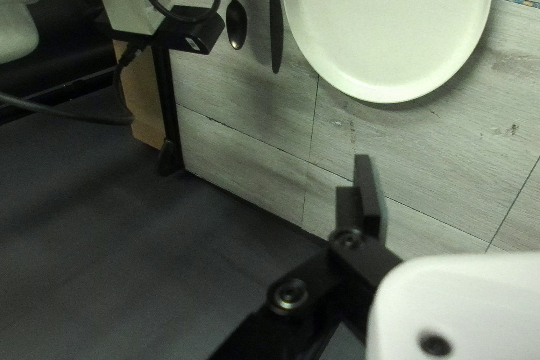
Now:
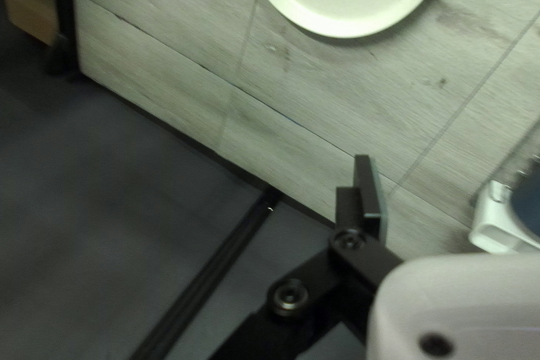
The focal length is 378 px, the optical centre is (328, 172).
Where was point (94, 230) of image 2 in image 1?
[196, 310]
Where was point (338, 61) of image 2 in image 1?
[401, 125]
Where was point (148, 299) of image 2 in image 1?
out of view
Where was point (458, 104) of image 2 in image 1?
[537, 148]
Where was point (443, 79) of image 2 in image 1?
[514, 125]
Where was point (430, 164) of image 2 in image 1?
[519, 216]
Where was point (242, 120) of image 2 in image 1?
[319, 193]
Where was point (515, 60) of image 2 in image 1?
out of view
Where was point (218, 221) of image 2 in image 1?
hidden
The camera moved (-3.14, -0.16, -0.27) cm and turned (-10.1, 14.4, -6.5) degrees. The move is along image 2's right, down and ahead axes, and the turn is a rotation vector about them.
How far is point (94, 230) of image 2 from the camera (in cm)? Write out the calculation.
Match in image 1: (196, 310)
Lens distortion: small
Corrected for the turn = (196, 310) rotated by (10.1, -14.4, 6.5) degrees = (73, 229)
Disparity in x = 73 - 94 = -21 px
Pixels from centre = 73 - 328 = -255 px
Depth = (focal length · move right - pixels from centre · move ahead) / disparity = (378 · (-3.14) - (-255) · (-0.27)) / (-21) = (-1186.92 - 68.85) / (-21) = -1255.77 / (-21) = 59.8 cm
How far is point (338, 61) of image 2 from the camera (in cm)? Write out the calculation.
Match in image 1: (401, 125)
Lens distortion: small
Corrected for the turn = (401, 125) rotated by (10.1, -14.4, 6.5) degrees = (315, 60)
Disparity in x = 315 - 338 = -23 px
Pixels from centre = 315 - 328 = -13 px
Depth = (focal length · move right - pixels from centre · move ahead) / disparity = (378 · (-3.14) - (-13) · (-0.27)) / (-23) = (-1186.92 - 3.51) / (-23) = -1190.43 / (-23) = 51.8 cm
